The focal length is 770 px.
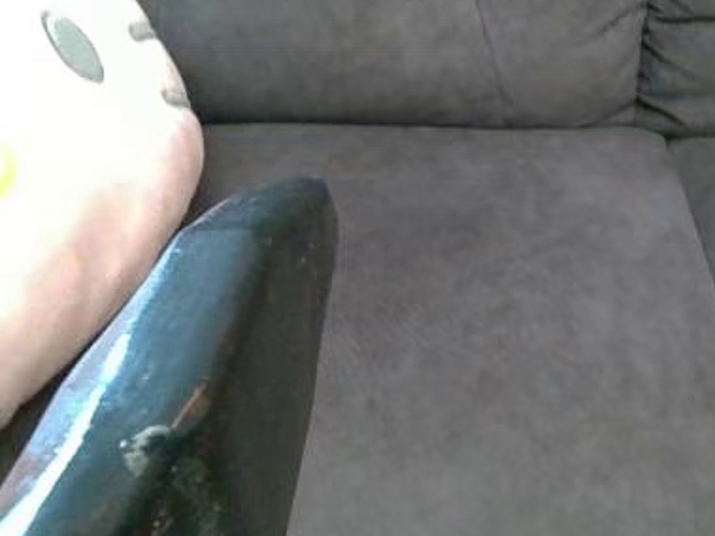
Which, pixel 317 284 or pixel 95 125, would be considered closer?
pixel 317 284

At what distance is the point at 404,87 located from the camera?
0.578 metres

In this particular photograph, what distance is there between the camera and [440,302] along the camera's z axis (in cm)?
44.4

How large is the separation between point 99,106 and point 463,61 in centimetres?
26.9

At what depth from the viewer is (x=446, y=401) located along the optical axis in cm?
39.7

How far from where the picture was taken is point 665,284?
0.452 m

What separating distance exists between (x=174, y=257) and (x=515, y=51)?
1.746 feet

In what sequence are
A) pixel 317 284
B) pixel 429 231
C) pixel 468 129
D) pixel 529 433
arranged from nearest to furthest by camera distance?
pixel 317 284, pixel 529 433, pixel 429 231, pixel 468 129

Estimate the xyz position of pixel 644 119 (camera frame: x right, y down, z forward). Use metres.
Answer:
(0.231, -0.119, 0.588)

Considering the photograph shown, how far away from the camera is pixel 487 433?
0.383m

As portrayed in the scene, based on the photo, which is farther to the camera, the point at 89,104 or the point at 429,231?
the point at 429,231

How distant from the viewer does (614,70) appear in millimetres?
569

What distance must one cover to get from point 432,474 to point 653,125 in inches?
14.27

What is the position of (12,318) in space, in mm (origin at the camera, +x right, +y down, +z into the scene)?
(-151, 21, 361)

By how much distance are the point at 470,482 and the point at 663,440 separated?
0.101m

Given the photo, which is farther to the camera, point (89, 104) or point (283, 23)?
point (283, 23)

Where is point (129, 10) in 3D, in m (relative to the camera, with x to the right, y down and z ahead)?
(-0.143, -0.163, 0.491)

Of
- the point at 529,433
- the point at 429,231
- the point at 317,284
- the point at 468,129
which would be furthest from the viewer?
the point at 468,129

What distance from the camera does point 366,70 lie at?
0.575 meters

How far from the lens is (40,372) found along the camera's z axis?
39.4 cm

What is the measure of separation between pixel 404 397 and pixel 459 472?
0.050 meters

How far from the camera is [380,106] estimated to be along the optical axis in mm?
589

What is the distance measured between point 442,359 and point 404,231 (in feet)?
0.352
